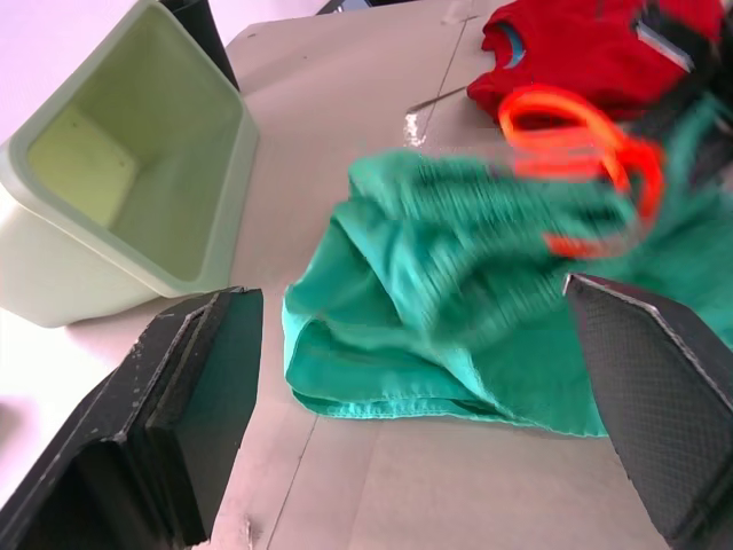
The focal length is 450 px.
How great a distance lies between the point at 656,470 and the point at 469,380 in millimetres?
124

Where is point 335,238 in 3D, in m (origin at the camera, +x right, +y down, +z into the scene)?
(-0.019, -0.020, 0.270)

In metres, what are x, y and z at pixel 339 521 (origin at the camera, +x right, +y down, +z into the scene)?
(-0.013, 0.113, 0.203)

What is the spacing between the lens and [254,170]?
45.4 centimetres

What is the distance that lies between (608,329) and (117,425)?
0.08 meters

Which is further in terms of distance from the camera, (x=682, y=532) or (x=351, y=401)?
(x=351, y=401)

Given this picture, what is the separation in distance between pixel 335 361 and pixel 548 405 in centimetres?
10.2

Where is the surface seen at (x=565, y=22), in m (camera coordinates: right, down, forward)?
(0.180, -0.228, 0.407)

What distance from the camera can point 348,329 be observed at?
0.23 m

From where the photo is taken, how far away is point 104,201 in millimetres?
371

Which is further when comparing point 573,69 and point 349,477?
point 573,69

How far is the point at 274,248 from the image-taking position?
35.7 centimetres

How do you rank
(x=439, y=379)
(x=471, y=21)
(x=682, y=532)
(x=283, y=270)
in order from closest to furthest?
(x=682, y=532)
(x=439, y=379)
(x=283, y=270)
(x=471, y=21)

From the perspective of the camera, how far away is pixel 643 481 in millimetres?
72

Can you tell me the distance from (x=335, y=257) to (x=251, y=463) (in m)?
0.12

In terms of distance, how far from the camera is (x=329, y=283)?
0.26 m

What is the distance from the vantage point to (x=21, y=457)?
268mm

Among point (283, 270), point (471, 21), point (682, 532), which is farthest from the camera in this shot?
point (471, 21)

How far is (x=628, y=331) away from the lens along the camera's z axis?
76 millimetres

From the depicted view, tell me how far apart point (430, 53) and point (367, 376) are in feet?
1.41

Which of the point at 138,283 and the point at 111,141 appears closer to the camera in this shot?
the point at 138,283

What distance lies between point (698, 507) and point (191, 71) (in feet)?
1.47

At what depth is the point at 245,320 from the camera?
8.7cm
